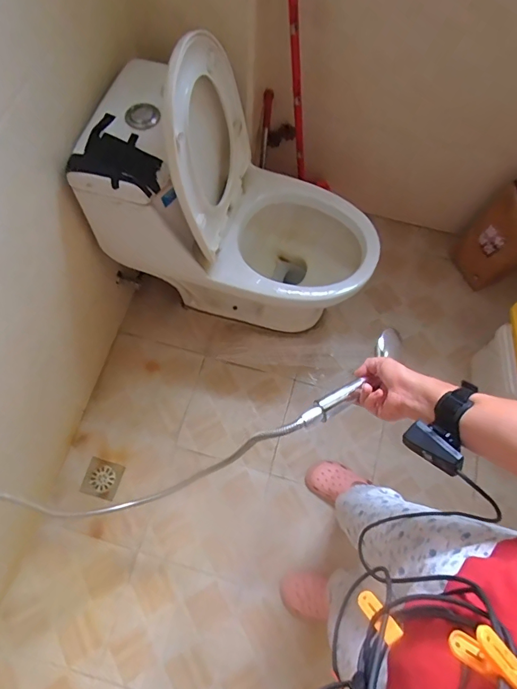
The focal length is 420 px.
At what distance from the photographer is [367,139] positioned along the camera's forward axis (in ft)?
4.310

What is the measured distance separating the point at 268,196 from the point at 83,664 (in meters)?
1.331

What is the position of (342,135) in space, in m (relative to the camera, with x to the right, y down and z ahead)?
(0.261, -0.654, 1.325)

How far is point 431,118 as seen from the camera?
1.179m

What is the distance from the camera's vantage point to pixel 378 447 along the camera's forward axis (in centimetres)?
130.3

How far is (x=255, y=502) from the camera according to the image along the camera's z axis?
1222 mm

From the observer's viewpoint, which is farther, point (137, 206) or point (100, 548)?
point (100, 548)

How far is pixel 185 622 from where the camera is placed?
44.82 inches

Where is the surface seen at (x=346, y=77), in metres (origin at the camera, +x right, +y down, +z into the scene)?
(0.232, -0.701, 1.116)

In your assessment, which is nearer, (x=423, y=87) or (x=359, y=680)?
(x=359, y=680)

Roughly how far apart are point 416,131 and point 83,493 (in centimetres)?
142.7

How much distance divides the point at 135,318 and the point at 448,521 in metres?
1.111

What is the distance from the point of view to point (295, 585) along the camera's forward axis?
3.725ft

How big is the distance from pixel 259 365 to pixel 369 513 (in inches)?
27.99

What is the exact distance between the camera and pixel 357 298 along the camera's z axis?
4.746ft

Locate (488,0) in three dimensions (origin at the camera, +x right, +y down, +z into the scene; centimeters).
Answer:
(42.0, -63.0, 77.7)

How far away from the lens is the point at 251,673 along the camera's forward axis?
109.4 cm

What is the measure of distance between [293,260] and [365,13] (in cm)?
61.5

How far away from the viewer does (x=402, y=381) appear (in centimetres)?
58.5

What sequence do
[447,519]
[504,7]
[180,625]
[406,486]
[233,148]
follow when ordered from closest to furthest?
[447,519]
[504,7]
[233,148]
[180,625]
[406,486]

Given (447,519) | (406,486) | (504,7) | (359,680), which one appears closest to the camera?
(359,680)

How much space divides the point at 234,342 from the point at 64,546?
759 mm

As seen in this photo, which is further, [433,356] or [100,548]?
[433,356]
